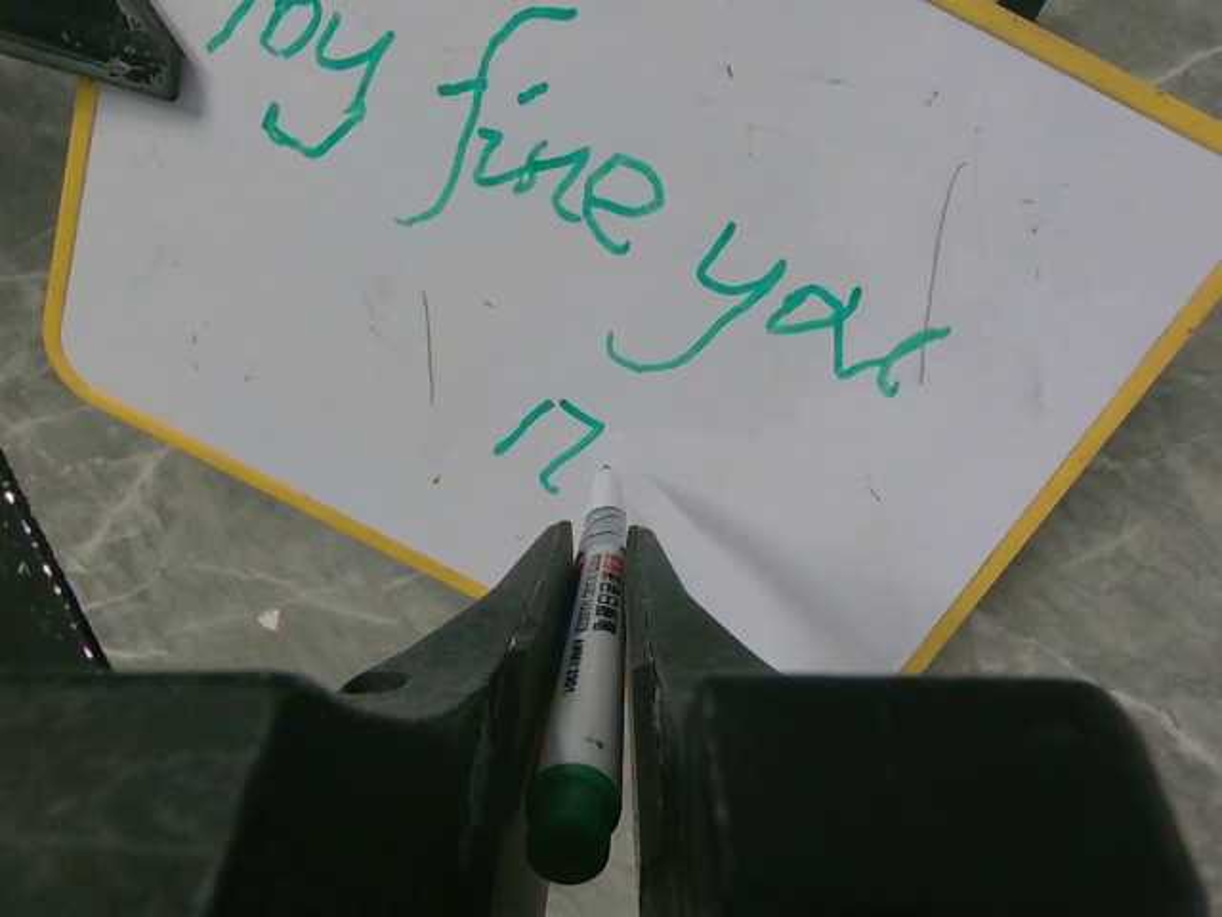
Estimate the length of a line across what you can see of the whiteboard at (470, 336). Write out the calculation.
Real size ≈ 33.6 cm
Edge pixels: (48, 336), (1184, 336)
Size in pixels = 1184 − 48 = 1136 px
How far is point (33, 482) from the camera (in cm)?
32.5
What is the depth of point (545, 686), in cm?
10.1
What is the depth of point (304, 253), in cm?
22.0
